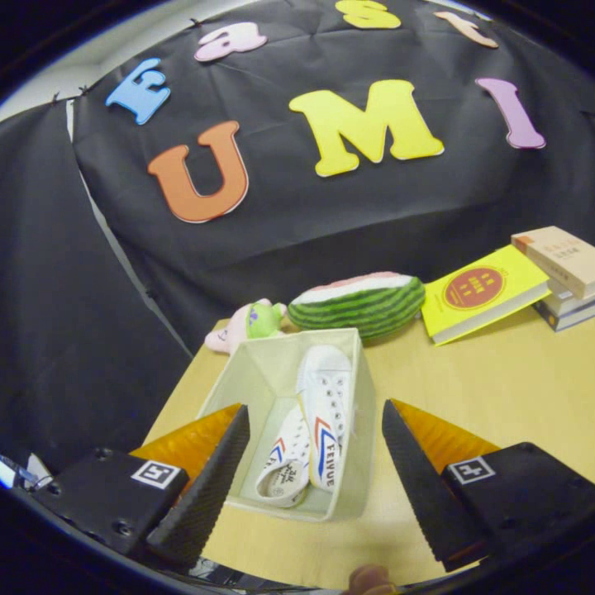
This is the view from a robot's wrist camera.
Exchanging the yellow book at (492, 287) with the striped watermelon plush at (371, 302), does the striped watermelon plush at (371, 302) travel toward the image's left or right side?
Right

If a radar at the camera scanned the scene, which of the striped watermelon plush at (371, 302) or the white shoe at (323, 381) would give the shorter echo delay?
The white shoe

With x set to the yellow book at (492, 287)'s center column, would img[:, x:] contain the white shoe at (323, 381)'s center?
No

